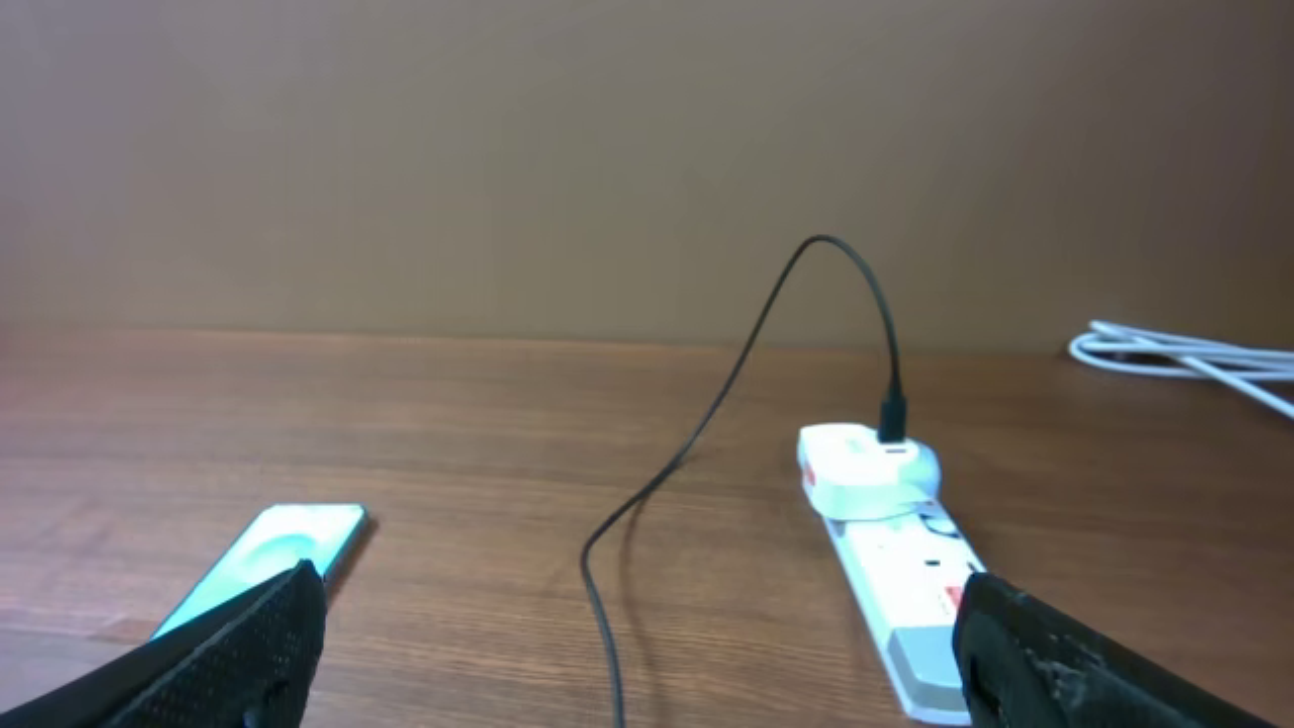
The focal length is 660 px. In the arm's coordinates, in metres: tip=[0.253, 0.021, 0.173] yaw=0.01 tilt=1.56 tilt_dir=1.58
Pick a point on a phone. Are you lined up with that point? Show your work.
Phone: pixel (284, 551)
Where the gripper would land, going straight down: below the image
Offset right in the image ≈ -0.207 m
Offset up in the image ≈ 0.218 m
Image right, in the arm's axes = (cos(yaw), sin(yaw)) = (cos(0.01), sin(0.01)) = (1.000, 0.010)
Image up, in the arm's axes = (-sin(yaw), cos(yaw)) = (-0.010, 1.000)
Move = offset right × image right + offset up × image up = -0.207 × (1.000, 0.010) + 0.218 × (-0.010, 1.000) = (-0.209, 0.216) m
Goal = tip + move = (0.253, 0.021) + (-0.209, 0.216) = (0.044, 0.237) m
Length of the move = √((-0.209)² + 0.216²) = 0.301 m
Lined up (within 0.02 m)? 0.301 ≥ 0.02, so no
